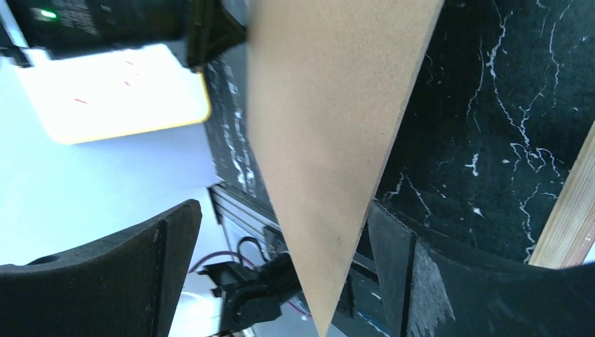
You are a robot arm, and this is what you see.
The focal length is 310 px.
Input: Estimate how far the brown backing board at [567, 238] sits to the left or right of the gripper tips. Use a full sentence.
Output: Centering the tool tip on the brown backing board at [567, 238] calls for a sideways translation of 15.0cm right.
